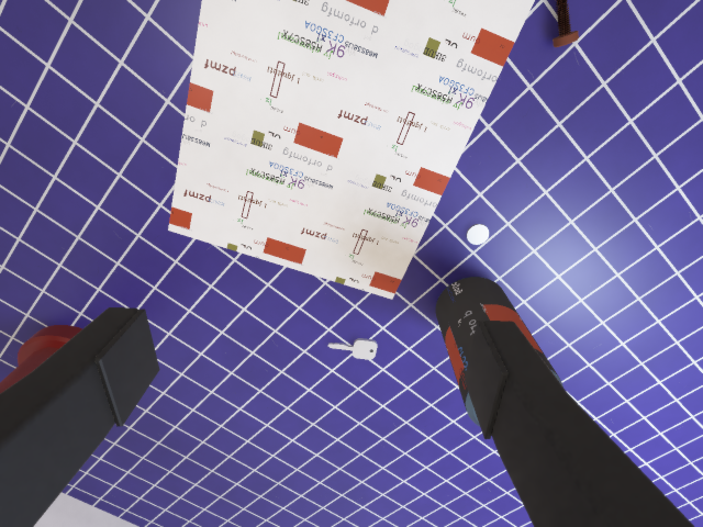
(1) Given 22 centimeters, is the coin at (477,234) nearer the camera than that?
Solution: No
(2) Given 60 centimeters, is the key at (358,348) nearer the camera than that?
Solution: Yes
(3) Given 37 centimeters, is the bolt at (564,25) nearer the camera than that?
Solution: Yes
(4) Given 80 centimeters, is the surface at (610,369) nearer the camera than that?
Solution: Yes
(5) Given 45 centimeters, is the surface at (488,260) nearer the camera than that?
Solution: Yes
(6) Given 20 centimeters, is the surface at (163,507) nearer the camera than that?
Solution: No
